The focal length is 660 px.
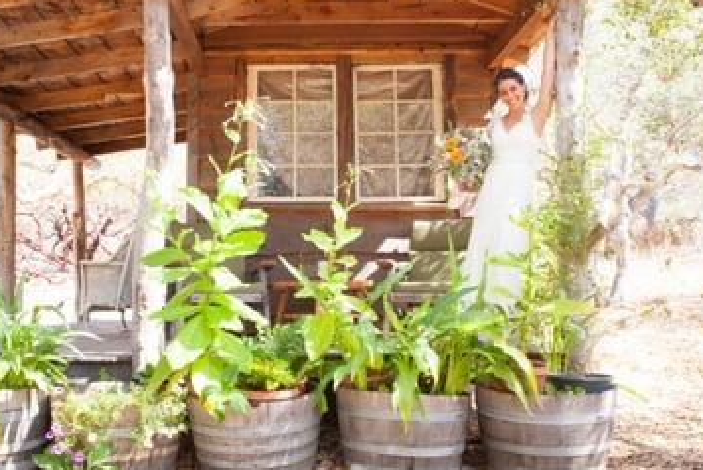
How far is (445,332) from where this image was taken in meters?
3.39

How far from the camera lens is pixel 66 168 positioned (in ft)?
97.3

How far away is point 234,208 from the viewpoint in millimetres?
3219

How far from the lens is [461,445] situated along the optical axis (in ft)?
11.2

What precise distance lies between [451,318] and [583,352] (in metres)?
0.99

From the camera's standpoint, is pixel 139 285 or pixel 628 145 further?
pixel 628 145

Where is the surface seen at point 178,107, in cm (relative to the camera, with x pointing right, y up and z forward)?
(-218, 160, 818)

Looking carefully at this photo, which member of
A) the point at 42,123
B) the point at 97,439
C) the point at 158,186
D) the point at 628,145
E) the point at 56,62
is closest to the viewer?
the point at 97,439

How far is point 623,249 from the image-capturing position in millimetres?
11339

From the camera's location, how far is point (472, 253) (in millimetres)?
4338

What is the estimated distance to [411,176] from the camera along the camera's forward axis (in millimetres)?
6659

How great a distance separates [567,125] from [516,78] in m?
0.46

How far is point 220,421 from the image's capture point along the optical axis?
3157 mm

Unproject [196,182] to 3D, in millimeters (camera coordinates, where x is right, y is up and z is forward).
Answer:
(-1525, 512, 6372)

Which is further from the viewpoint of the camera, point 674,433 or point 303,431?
point 674,433

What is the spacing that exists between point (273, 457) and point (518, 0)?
4.15 metres

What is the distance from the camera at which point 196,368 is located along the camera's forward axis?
307 cm

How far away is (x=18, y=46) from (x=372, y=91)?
3.29 m

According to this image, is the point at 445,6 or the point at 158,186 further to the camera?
the point at 445,6

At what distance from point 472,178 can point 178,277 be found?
3427mm

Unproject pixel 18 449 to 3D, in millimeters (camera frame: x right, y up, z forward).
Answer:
(-1677, -1081, 3158)

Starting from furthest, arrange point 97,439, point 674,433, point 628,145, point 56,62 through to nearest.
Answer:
point 628,145
point 56,62
point 674,433
point 97,439

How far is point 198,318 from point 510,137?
7.72 feet
